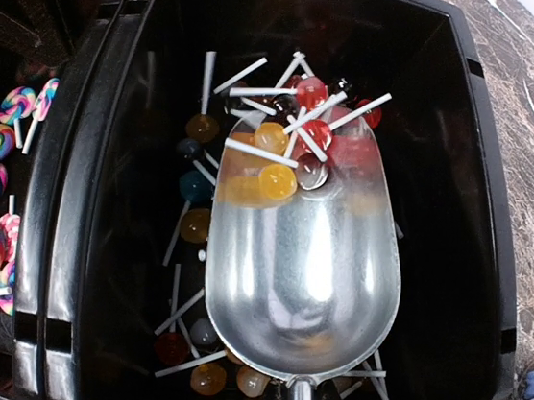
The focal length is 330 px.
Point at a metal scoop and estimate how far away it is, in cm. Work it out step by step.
Location: (303, 278)
Opposite edges: (208, 311), (400, 273)
Apparent size = sqrt((400 - 208)^2 + (311 - 273)^2) = 196 px
Actual size ≈ 6.3 cm
Distance from the camera = focal length * actual size / apparent size = 330 * 6.3 / 196 = 10.6 cm
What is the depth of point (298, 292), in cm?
11.0
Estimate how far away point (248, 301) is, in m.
0.104
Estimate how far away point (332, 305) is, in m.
0.108
